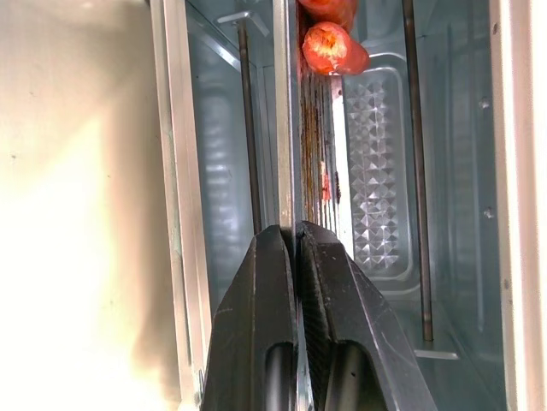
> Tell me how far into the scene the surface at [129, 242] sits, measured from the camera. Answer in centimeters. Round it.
20
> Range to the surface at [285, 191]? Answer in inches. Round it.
4
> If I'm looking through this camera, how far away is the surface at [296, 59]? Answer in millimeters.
98
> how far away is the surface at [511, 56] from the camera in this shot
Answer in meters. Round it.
0.12
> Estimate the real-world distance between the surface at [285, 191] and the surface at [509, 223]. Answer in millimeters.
92
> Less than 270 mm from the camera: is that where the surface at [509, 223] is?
yes
